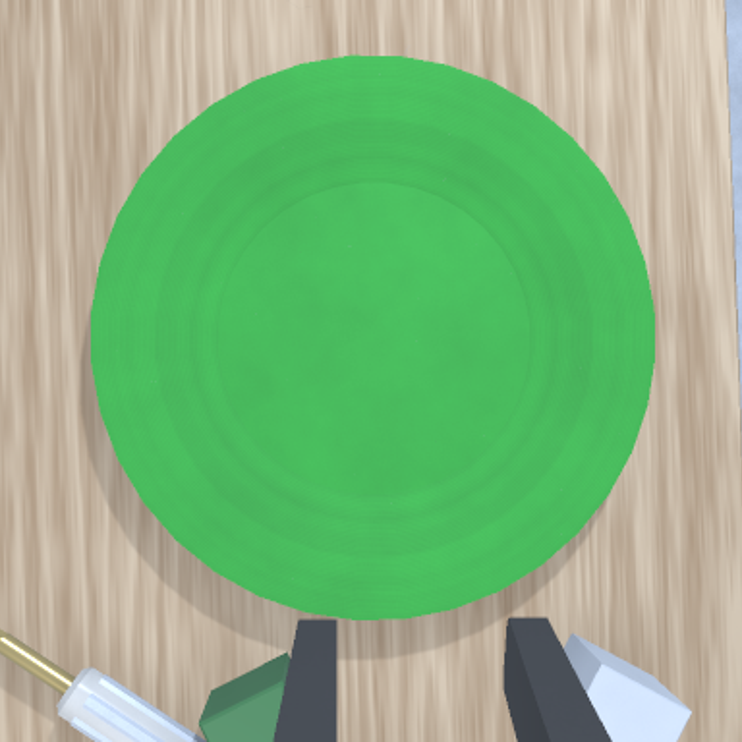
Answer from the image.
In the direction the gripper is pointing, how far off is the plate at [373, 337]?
25.2 centimetres

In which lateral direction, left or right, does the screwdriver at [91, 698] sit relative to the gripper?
left

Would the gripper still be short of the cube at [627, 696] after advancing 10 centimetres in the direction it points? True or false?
true

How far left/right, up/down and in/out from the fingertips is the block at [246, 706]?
5.9 centimetres to the left, 15.4 centimetres down, 16.2 centimetres forward

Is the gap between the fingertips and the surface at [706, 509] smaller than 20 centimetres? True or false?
false

